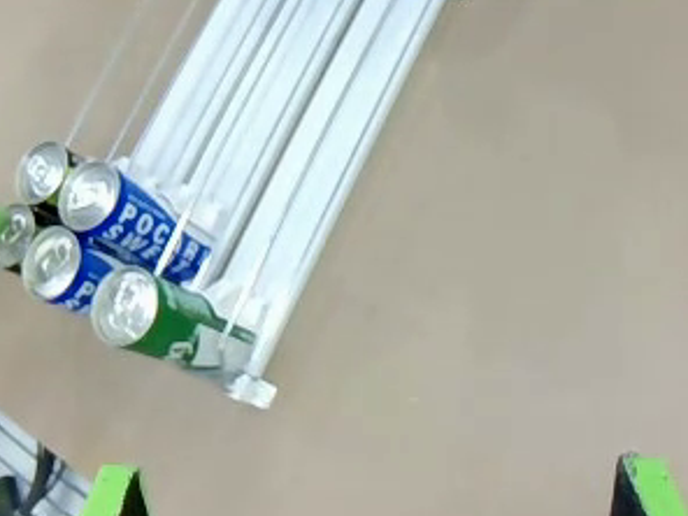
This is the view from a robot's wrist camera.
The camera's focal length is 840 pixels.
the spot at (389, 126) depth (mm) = 649
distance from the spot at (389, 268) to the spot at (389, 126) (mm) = 114
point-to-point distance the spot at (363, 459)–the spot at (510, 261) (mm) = 172
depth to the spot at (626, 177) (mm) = 564
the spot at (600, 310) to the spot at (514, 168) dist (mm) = 123
